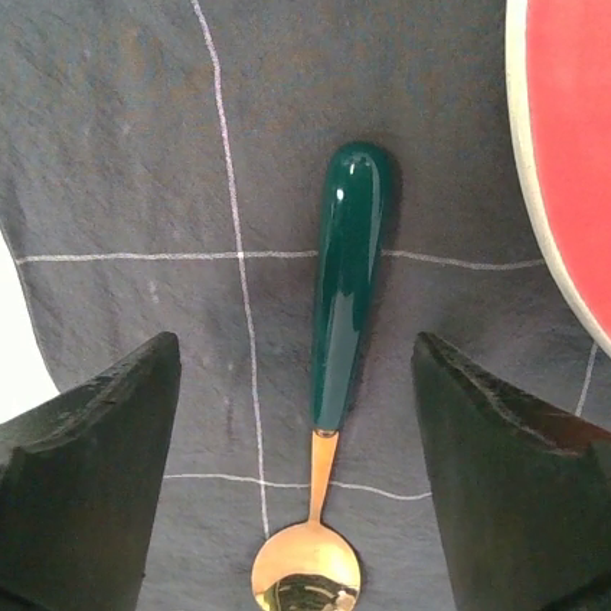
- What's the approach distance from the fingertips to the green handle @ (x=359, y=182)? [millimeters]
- 18 mm
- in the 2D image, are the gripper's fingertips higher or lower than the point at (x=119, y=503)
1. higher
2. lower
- 1.
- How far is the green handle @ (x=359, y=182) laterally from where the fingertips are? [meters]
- Right by 0.015 m
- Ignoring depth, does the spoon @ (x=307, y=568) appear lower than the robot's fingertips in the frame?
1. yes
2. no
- 1.
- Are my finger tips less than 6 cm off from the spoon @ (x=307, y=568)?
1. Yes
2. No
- 2.
